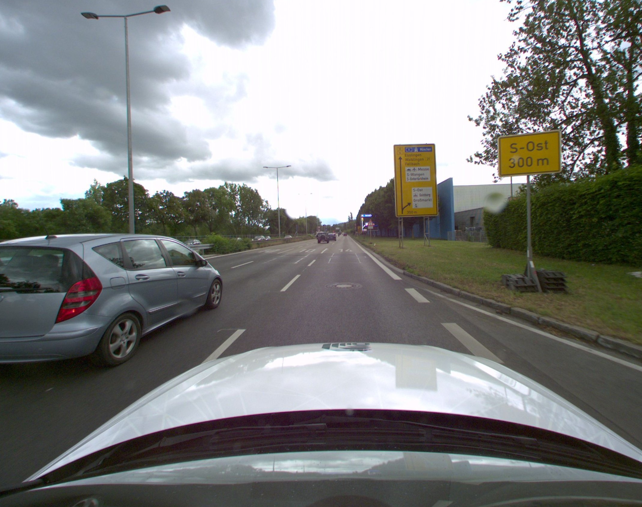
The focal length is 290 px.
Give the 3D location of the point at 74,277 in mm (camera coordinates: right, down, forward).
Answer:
(-2528, 232, 3248)

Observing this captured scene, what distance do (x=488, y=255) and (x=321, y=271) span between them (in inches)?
306

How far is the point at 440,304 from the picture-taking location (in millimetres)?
5985

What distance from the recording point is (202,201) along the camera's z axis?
64278 mm

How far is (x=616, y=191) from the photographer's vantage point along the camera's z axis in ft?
26.3

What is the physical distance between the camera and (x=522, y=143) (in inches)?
235

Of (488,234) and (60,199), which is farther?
(60,199)

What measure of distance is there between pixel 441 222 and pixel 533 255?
1324 inches

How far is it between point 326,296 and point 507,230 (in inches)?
510

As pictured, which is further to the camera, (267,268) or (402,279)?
(267,268)

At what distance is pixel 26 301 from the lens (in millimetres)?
2759

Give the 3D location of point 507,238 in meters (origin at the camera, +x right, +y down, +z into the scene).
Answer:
(10.21, -0.80, 15.14)

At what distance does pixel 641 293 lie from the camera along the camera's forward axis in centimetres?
523

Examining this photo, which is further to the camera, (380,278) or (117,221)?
(117,221)

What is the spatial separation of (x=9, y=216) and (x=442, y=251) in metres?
42.5

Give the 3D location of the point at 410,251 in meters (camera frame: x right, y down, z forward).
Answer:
(6.00, -0.17, 18.86)

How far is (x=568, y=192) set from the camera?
391 inches

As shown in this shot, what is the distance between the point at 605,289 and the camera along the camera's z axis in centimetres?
571

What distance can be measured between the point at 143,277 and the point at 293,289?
4359 millimetres

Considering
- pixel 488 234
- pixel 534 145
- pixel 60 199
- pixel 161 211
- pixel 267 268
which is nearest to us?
pixel 534 145

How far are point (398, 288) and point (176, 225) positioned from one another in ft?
201

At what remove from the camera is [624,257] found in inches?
325

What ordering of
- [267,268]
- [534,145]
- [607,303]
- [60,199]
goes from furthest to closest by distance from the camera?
[60,199] > [267,268] > [534,145] > [607,303]
